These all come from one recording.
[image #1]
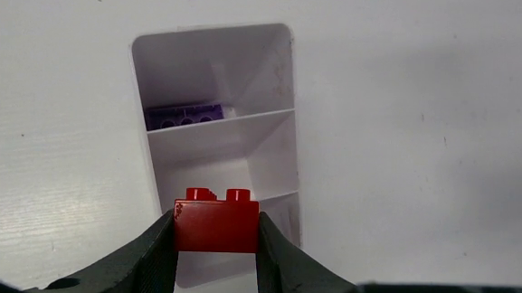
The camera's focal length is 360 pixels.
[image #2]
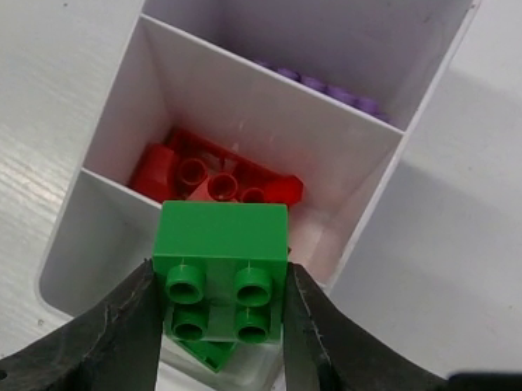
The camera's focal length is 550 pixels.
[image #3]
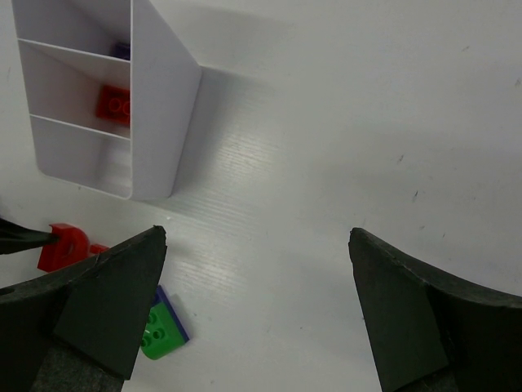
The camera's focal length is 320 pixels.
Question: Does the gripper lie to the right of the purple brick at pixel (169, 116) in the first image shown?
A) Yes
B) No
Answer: A) Yes

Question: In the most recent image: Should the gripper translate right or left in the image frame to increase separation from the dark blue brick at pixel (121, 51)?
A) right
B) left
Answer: A) right

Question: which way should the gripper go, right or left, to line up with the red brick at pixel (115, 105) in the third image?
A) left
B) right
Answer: A) left

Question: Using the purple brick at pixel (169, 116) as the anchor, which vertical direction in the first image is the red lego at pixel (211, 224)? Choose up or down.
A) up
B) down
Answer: B) down

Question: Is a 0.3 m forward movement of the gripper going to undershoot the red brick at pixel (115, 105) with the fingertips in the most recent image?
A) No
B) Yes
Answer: A) No

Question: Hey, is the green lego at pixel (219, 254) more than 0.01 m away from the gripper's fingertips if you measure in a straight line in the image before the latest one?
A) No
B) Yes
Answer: B) Yes

